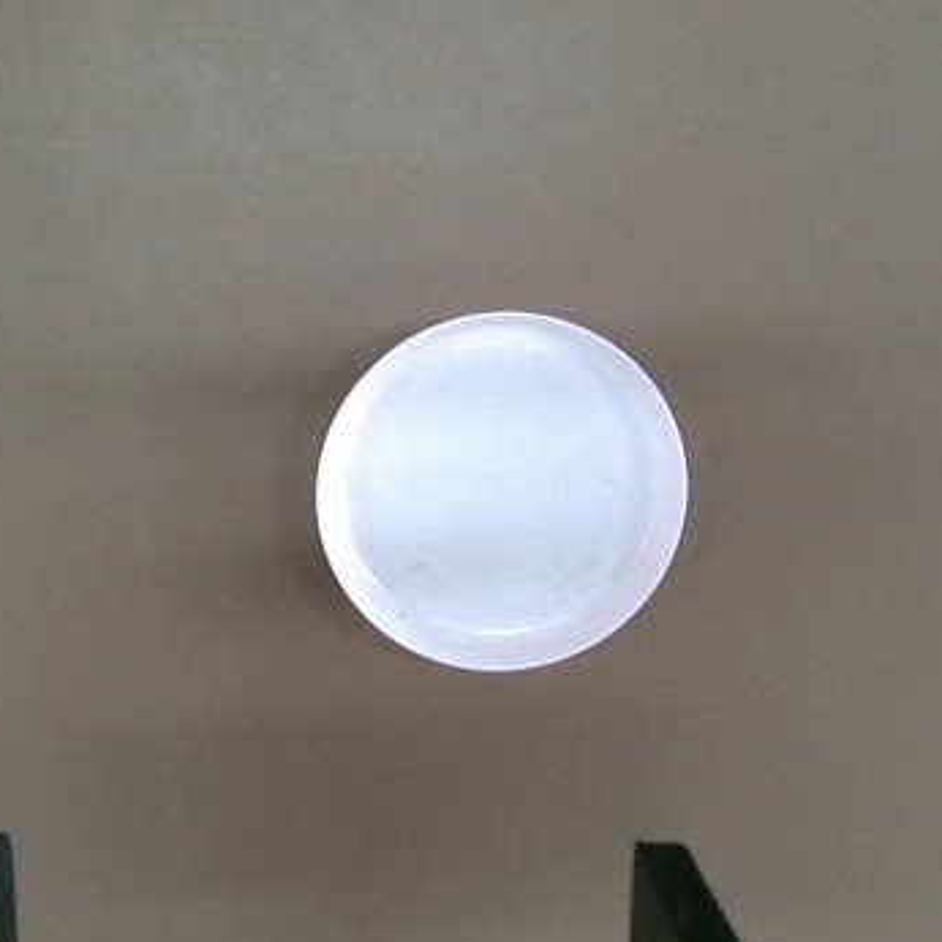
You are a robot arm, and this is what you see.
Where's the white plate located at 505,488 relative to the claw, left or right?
right
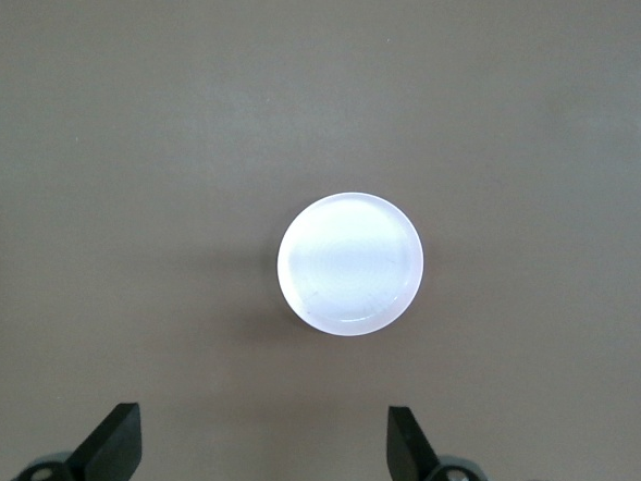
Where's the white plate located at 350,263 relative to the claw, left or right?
right
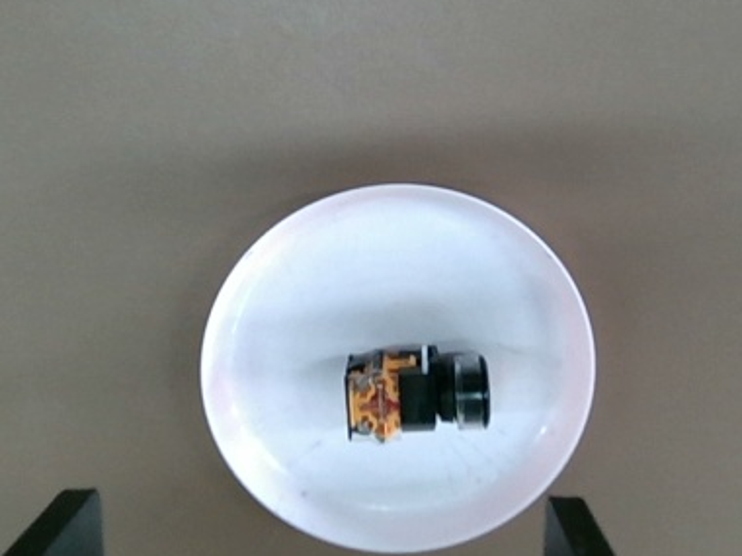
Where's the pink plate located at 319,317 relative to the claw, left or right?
left
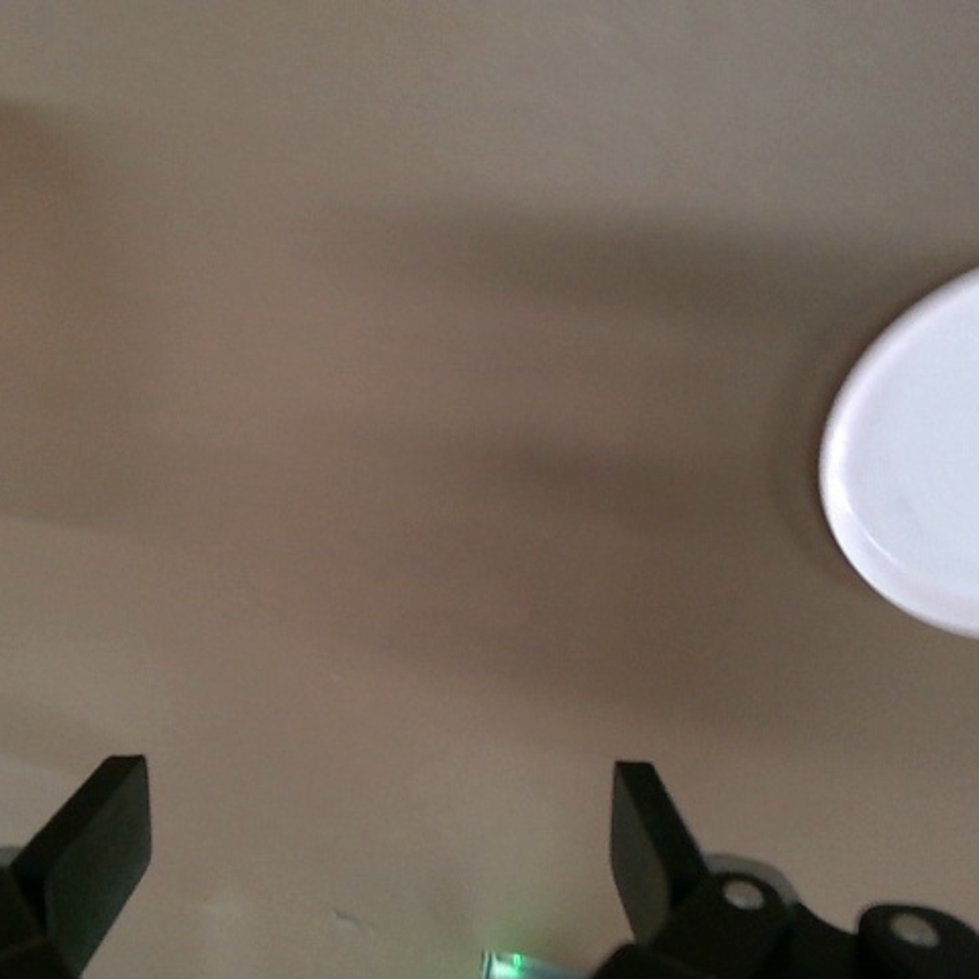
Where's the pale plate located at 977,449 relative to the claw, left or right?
right
